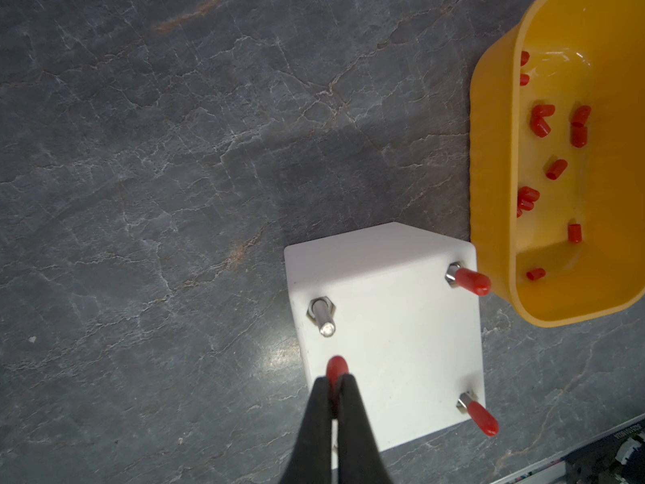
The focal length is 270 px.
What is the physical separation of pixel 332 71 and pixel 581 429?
50.8cm

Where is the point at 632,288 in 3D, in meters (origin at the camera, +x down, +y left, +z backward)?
(0.040, -0.288, -0.245)

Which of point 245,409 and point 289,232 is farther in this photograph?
point 245,409

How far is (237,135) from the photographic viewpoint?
0.725 ft

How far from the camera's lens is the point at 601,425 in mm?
357

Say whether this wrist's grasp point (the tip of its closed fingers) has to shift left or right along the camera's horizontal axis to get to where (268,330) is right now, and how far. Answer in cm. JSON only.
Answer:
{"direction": "left", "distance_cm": 5.1}

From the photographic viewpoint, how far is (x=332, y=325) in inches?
4.90

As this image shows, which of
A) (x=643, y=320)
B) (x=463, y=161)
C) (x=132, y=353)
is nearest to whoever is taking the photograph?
(x=132, y=353)

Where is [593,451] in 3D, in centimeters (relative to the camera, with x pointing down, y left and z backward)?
(25.7, -35.5, -35.0)

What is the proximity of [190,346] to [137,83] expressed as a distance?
7.94 inches

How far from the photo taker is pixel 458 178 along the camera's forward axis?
262 mm

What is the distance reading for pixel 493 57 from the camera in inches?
8.32

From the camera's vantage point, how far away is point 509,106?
0.636 feet

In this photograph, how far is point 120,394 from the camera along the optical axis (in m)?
0.24

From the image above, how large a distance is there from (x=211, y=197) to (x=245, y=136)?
55 mm

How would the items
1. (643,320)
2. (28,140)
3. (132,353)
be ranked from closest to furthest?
(28,140)
(132,353)
(643,320)

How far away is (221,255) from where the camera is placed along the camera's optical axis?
0.770 feet

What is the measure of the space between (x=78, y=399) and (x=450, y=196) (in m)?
0.37

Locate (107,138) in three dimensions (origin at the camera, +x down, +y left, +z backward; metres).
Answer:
(-0.073, 0.161, -0.206)

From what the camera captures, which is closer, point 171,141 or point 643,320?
point 171,141

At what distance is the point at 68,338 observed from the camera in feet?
0.74

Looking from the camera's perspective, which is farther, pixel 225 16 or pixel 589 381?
pixel 589 381

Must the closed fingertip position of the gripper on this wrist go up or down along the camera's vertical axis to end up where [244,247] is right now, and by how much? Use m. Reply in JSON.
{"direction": "up", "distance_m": 0.045}

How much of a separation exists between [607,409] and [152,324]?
0.55 m

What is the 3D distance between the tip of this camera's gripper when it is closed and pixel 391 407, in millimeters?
84

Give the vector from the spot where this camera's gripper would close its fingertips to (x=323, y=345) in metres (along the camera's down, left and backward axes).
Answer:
(0.001, 0.002, -0.047)

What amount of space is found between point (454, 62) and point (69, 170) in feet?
1.07
